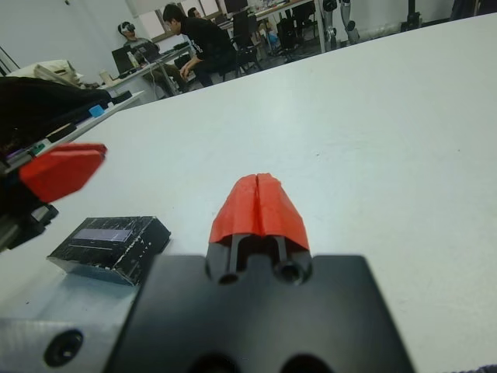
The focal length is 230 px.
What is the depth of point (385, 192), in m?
0.18
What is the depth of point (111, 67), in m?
2.82
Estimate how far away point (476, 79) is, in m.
0.26
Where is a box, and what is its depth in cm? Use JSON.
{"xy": [109, 249], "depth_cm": 19.6}
